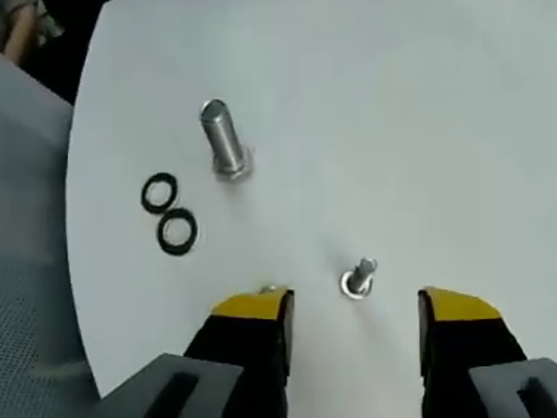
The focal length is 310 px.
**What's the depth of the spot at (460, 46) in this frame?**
Depth: 11.2 inches.

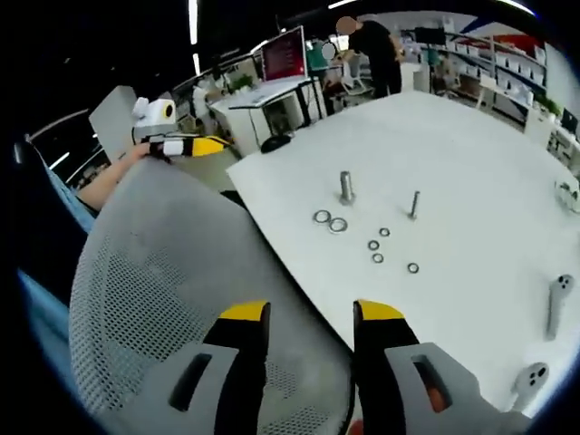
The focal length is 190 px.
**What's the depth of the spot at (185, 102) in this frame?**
Depth: 150.2 inches.

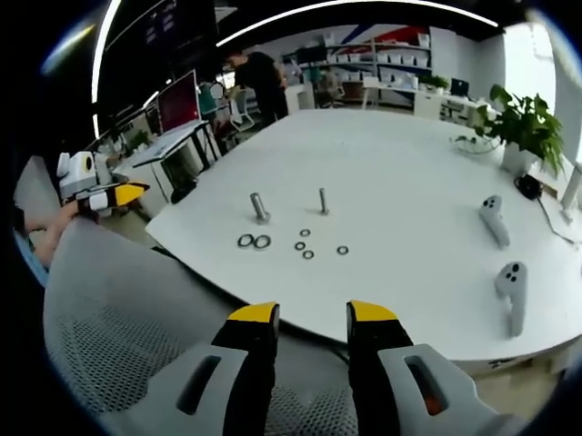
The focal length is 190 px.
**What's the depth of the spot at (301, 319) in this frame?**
Depth: 9.5 inches.

